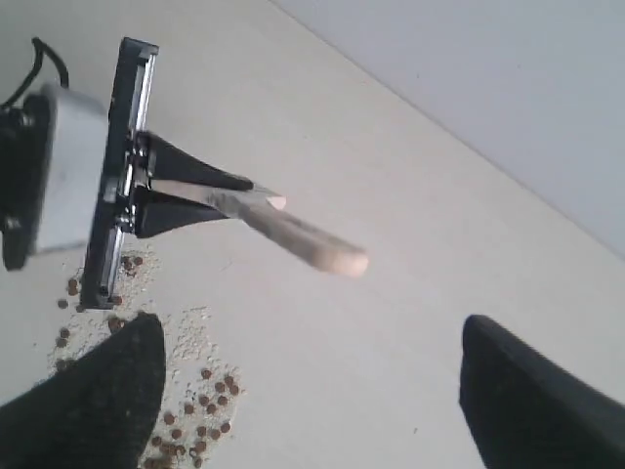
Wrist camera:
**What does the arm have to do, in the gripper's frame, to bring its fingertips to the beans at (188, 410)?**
left by 4.0 in, down by 8.8 in, forward by 8.9 in

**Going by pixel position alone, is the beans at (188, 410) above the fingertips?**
no

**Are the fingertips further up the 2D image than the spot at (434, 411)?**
yes

